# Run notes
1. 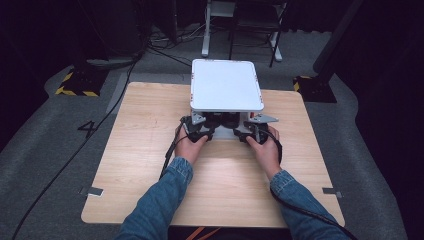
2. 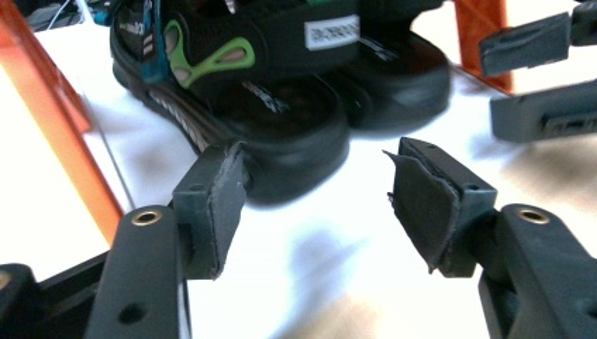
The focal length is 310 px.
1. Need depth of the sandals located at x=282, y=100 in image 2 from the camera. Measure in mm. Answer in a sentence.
The image puts the sandals located at x=282, y=100 in image 2 at a depth of 147mm.
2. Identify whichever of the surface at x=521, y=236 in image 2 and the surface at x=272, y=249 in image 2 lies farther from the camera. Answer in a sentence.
In terms of distance to the camera, between the surface at x=521, y=236 in image 2 and the surface at x=272, y=249 in image 2 the larger belongs to the surface at x=272, y=249 in image 2.
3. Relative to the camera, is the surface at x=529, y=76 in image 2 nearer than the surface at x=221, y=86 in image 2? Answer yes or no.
no
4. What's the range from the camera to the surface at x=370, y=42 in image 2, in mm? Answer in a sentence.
The image puts the surface at x=370, y=42 in image 2 at a depth of 176mm.
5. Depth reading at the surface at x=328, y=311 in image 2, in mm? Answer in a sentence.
By my estimate, the surface at x=328, y=311 in image 2 is 125mm from the camera.
